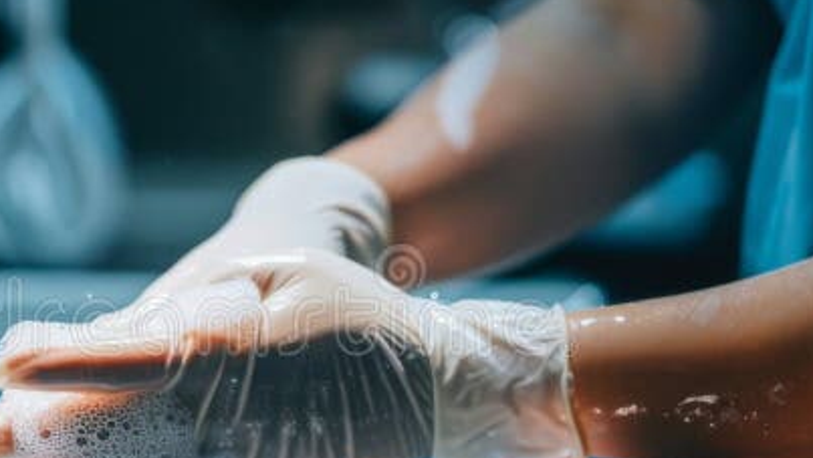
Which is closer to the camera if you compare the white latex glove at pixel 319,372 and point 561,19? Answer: white latex glove at pixel 319,372
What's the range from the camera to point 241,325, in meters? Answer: 1.040
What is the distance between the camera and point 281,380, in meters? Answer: 1.046
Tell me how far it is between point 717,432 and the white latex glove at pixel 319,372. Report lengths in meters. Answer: 0.155
